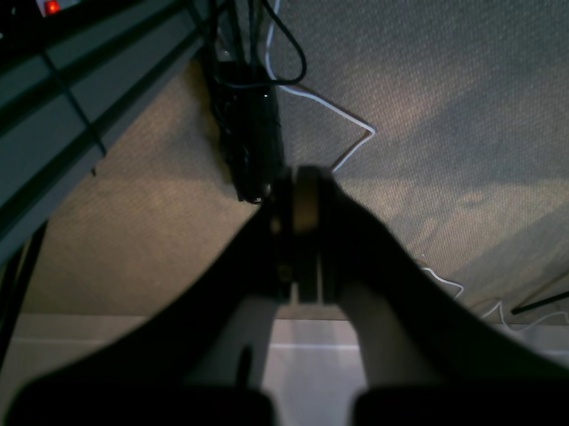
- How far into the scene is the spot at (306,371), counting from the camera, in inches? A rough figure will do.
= 40
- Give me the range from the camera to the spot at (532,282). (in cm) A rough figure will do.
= 92
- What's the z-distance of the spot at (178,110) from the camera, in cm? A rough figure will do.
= 65
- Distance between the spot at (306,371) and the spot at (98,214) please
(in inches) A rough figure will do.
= 30
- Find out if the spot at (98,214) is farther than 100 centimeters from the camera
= no
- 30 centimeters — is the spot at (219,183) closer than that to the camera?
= no
